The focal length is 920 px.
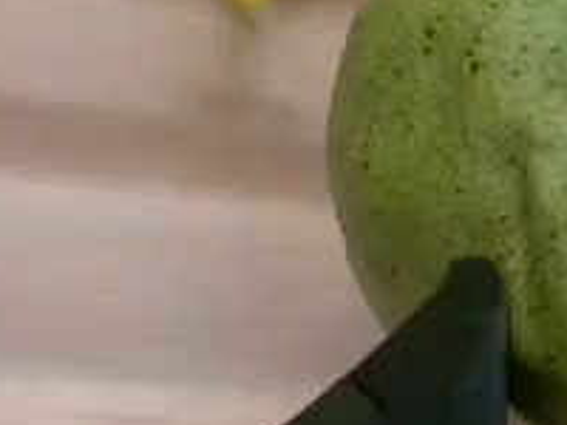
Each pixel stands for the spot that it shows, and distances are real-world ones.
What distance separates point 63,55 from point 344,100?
12.5 cm

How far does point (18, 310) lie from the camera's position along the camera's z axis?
235 millimetres

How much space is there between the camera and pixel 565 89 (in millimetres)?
97

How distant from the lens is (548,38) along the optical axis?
10.0cm

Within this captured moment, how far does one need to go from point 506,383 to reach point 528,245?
0.01m

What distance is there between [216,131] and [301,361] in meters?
0.06

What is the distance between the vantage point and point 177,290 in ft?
0.76

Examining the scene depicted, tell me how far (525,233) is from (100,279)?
15.3 cm

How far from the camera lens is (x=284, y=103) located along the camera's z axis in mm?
227

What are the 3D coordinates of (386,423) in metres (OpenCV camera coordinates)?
(0.008, 0.015, 0.067)

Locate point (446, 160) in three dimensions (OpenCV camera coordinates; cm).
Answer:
(1.9, -0.6, 10.6)

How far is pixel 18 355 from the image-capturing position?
0.23 metres

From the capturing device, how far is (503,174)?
0.10 m

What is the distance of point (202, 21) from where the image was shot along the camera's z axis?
8.96 inches

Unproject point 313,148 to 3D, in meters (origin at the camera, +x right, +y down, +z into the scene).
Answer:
(0.008, -0.015, 0.226)

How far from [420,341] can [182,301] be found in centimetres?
15.5

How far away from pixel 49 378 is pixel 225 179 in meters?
0.06

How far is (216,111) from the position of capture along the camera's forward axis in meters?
0.23
